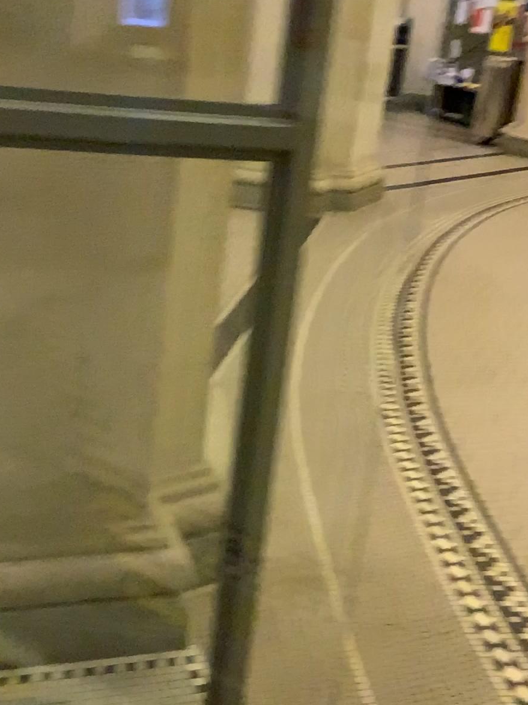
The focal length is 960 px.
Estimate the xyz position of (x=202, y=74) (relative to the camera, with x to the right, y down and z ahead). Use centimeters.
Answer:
(-12, -53, 180)

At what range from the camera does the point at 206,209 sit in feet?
6.73

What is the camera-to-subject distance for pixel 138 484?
200 cm

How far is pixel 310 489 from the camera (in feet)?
9.14

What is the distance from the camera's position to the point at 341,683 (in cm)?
200

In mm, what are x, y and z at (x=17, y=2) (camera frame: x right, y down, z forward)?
(-419, -595, 1587)

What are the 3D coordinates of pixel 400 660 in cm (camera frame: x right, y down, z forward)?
(29, 66, 210)

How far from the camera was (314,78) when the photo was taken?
4.48ft

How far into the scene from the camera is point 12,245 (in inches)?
68.5

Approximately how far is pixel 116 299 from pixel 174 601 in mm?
681

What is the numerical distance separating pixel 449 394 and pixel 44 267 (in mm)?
2105

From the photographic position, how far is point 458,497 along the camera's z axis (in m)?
2.82

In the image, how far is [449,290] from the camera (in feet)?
15.5

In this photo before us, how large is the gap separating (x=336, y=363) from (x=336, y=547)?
1.30m

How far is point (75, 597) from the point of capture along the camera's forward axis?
1.98 metres
